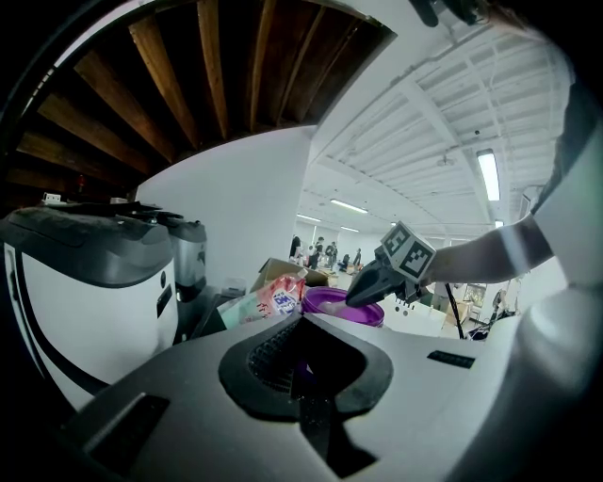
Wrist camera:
**Question:** Say the depth of the bowl at <342, 302>. Give it in m.
**Answer:** 0.30 m

**Question:** How far do you reckon the point at <404, 216> is from the bowl at <342, 302>, in m?
**Answer:** 4.84 m

**Question:** Tell me how far into the scene the point at <245, 232> sits, measured from the camera. Give it in m.
**Answer:** 1.37 m

**Question:** Determine whether the point at <404, 216> is positioned farther from the camera than the point at <183, 177>.
**Answer:** yes

**Question:** What depth does the camera see the point at <218, 189> at, in m?
**Answer:** 1.21 m

